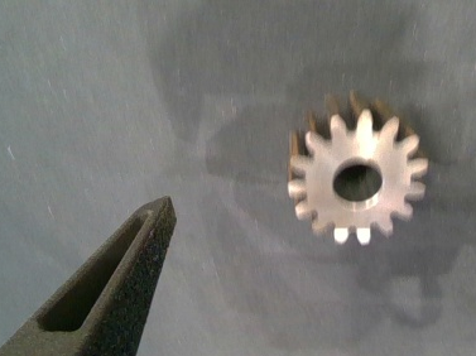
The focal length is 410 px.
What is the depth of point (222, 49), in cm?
12.6
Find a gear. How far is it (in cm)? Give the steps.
Position in the image: (359, 159)
Opposite edges: (312, 220), (399, 125)
Span in pixels = √((399 − 312)² + (220 − 125)²) = 129 px
Real span ≈ 3.9 cm
Distance from the camera = focal length × real span / span in pixels = 410 × 3.9 / 129 = 12.4 cm
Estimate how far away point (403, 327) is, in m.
0.191
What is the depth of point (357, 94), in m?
0.133
